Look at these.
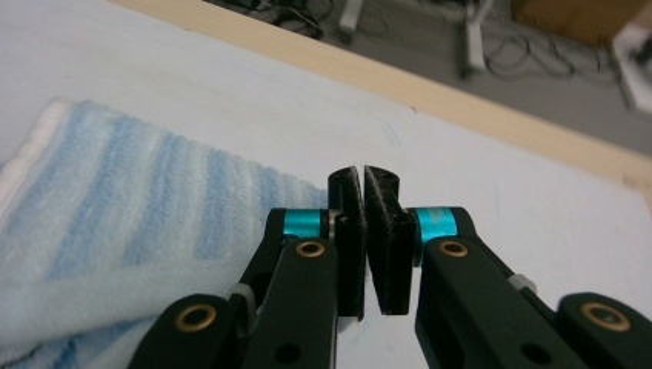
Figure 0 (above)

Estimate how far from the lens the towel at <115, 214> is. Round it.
7 in
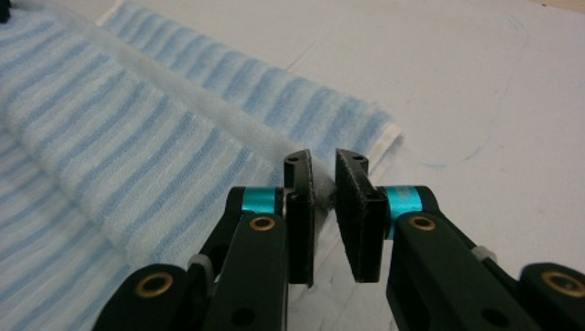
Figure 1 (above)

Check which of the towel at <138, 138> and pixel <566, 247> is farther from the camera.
the towel at <138, 138>
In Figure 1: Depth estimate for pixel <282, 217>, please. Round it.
3 in
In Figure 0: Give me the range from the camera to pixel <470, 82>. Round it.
56 in
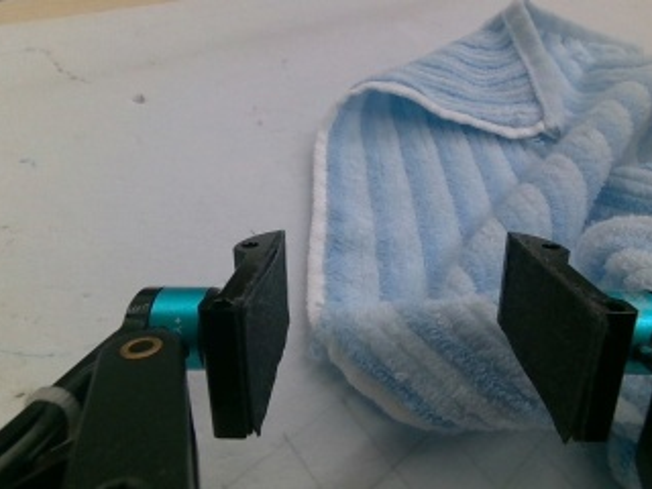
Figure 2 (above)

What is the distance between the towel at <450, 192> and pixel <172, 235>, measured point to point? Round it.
5 in
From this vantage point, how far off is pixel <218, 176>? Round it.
7 in
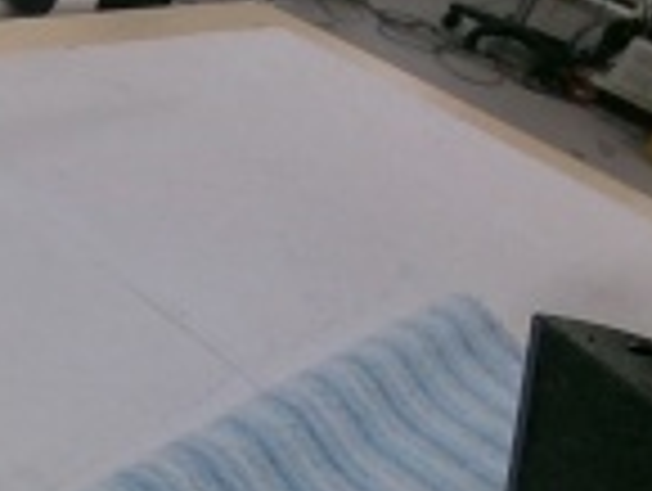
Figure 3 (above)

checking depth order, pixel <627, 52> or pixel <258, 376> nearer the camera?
pixel <258, 376>
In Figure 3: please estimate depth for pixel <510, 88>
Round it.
133 in
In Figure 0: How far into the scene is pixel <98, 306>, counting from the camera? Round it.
6 in
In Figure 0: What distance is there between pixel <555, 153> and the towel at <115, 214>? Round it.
13 in
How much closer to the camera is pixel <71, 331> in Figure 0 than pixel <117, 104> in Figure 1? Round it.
2 in
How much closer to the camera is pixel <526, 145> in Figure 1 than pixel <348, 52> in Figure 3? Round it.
20 in
